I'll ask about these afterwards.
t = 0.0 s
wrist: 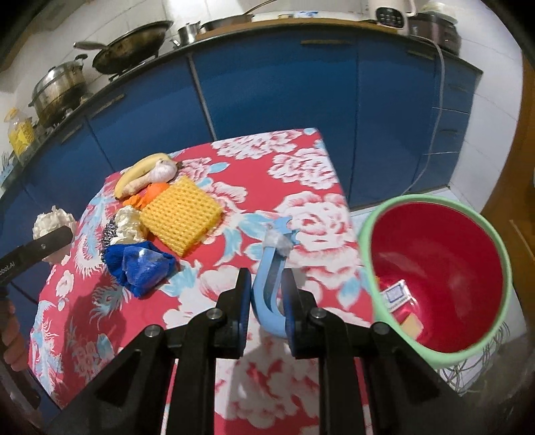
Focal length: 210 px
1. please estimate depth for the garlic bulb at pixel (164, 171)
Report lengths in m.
0.322 m
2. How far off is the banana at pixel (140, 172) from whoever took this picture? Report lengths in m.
0.365 m
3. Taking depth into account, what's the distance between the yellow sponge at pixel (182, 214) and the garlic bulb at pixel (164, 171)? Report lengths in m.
0.149 m
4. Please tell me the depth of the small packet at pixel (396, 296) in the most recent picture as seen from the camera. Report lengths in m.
0.349 m
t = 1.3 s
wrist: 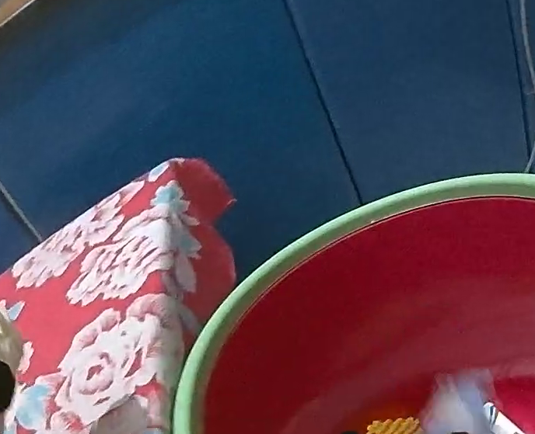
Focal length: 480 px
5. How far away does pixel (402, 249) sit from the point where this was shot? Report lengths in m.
0.299 m
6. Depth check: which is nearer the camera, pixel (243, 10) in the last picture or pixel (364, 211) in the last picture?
pixel (364, 211) in the last picture
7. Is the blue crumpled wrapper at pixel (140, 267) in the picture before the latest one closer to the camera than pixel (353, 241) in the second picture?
yes
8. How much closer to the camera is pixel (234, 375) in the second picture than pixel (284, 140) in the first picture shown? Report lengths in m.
0.113 m
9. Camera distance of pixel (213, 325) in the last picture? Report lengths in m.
0.262 m
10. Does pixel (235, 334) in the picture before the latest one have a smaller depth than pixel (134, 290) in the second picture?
yes
